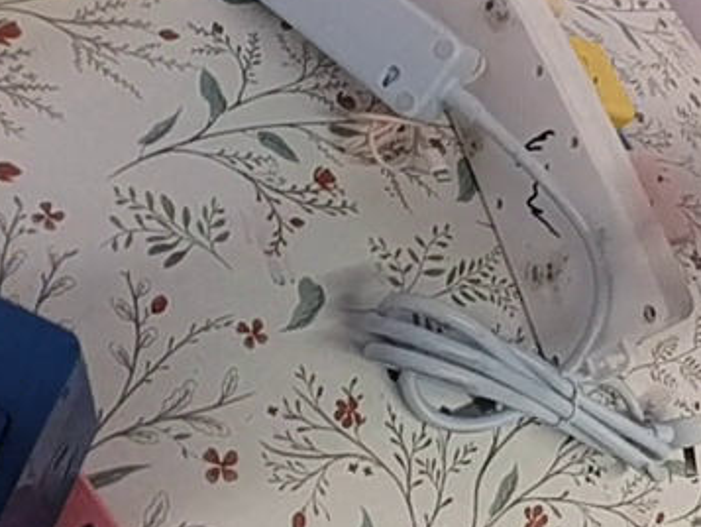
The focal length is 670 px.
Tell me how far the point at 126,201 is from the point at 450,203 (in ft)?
0.54

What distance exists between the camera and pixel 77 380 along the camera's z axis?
0.14 m

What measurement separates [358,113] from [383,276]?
9.2 centimetres

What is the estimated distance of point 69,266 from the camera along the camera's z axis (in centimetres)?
23.7

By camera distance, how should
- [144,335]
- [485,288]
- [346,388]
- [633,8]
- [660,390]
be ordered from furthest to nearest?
[633,8]
[660,390]
[485,288]
[346,388]
[144,335]

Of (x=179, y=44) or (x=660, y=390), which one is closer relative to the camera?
(x=179, y=44)

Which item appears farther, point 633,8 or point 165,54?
point 633,8

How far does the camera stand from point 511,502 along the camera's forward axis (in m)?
0.28

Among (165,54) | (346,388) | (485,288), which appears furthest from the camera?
(485,288)

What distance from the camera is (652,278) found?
0.27 m

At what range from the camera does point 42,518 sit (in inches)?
5.84

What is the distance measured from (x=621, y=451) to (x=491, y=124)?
0.523ft

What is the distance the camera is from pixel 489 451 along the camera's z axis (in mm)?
289

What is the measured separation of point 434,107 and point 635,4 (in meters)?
0.43

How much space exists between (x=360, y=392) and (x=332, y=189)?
9.7 cm

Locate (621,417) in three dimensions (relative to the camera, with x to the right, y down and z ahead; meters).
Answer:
(0.122, 0.071, 0.281)

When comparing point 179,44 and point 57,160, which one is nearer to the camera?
point 57,160

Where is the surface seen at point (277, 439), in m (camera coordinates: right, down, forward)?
(-0.028, 0.067, 0.247)

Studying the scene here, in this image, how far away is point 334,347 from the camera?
0.904ft

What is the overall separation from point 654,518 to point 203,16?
35.4cm

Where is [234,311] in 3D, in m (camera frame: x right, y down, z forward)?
(-0.046, 0.019, 0.262)

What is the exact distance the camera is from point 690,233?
1.479ft

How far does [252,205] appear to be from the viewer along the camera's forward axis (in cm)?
28.7
